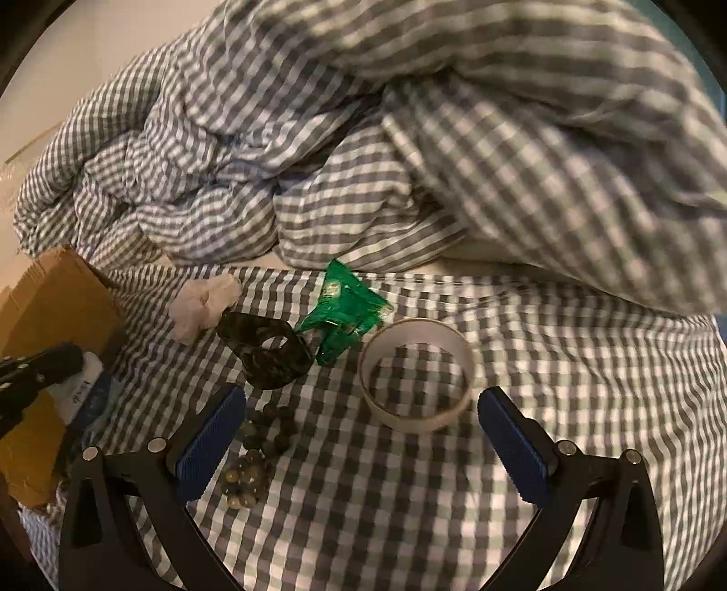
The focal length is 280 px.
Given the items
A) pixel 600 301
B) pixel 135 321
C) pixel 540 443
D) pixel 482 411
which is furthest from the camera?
pixel 135 321

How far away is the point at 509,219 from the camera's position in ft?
0.474

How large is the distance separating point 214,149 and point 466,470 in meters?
0.375

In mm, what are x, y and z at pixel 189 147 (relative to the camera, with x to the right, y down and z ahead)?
(-200, -179, 238)

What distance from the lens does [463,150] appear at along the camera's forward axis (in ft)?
0.474

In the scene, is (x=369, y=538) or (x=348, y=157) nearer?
(x=369, y=538)

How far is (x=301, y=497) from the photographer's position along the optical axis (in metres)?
0.150

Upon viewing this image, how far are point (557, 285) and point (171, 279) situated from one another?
46.1 centimetres

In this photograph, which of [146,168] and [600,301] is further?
[146,168]

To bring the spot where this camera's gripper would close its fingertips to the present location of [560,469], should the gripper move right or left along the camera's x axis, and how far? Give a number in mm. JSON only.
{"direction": "right", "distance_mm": 55}

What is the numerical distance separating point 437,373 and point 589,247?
142mm

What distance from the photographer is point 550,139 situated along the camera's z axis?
10.2 centimetres

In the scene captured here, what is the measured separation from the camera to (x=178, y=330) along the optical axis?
242mm

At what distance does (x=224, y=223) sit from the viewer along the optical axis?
304 mm

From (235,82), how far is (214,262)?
229mm

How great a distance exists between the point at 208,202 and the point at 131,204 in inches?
8.86

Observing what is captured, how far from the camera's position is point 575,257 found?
12.3 centimetres

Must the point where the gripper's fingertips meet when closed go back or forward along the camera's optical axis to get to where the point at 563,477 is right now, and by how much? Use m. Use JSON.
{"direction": "back", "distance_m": 0.078}

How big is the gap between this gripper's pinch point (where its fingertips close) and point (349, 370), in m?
0.094

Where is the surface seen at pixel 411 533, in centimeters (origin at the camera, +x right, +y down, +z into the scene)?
(3.0, 14.1, 12.9)

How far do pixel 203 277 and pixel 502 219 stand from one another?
0.331 metres

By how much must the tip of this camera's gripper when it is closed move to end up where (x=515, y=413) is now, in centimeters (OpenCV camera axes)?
(5.3, 0.2, -4.5)

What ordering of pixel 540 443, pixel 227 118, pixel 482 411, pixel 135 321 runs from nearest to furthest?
pixel 540 443, pixel 482 411, pixel 227 118, pixel 135 321

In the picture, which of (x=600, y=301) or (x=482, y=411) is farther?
(x=600, y=301)

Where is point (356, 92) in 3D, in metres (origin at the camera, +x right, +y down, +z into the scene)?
(-0.007, -0.193, 0.201)

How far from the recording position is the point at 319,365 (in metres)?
0.223

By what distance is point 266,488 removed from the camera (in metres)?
0.156
